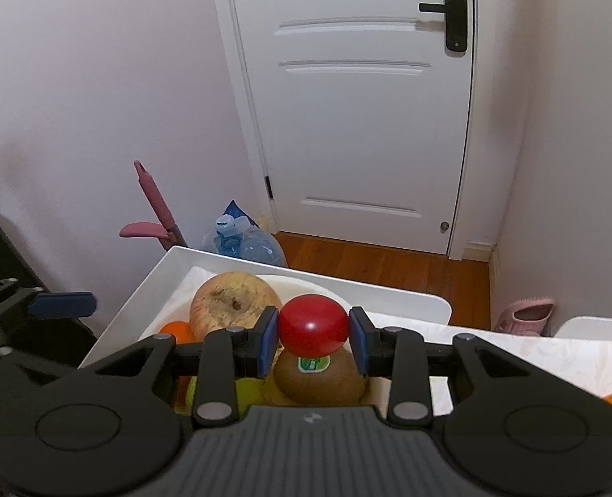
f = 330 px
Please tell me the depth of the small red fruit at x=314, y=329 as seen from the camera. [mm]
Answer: 128 millimetres, roughly.
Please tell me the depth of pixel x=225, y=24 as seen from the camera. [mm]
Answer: 931 millimetres, roughly.
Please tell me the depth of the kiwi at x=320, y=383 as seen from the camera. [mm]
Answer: 205 millimetres, roughly.
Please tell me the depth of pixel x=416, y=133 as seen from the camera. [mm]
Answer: 1011 millimetres, roughly.
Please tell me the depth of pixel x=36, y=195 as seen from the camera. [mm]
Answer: 524 millimetres, roughly.
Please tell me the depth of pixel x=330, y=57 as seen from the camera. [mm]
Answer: 934 millimetres, roughly.
